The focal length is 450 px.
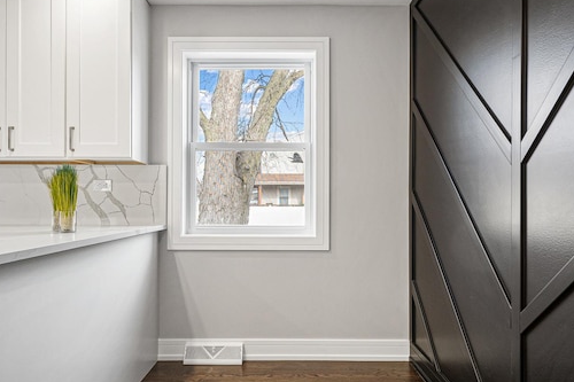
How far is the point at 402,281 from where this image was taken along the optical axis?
3036mm

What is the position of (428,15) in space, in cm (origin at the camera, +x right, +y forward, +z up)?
(83, 268, 103)

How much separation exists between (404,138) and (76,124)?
209 centimetres

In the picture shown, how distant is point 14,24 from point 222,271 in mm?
1965

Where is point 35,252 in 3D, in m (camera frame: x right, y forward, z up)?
(-0.76, 1.34, -0.19)

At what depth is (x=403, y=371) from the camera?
9.15 feet

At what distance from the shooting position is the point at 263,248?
3035 millimetres

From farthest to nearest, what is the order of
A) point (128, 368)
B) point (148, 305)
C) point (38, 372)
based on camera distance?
1. point (148, 305)
2. point (128, 368)
3. point (38, 372)

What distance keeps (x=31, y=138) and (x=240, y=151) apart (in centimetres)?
132

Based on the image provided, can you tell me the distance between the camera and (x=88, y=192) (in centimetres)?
295

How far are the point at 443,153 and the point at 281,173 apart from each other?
4.05ft

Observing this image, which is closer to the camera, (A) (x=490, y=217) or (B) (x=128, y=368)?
(A) (x=490, y=217)

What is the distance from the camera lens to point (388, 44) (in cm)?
309

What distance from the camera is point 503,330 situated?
1.65 m

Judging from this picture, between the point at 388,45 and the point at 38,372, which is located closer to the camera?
the point at 38,372

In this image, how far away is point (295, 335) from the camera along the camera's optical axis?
302 centimetres

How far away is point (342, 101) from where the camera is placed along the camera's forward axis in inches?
121

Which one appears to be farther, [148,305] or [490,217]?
[148,305]

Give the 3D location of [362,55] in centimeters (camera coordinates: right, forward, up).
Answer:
(51, 309, 92)

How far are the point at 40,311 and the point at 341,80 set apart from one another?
2.32 metres

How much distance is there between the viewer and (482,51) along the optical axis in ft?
6.13

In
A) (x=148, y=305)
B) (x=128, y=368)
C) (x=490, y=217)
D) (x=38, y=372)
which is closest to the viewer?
(x=38, y=372)

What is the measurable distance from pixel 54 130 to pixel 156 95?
0.69 metres
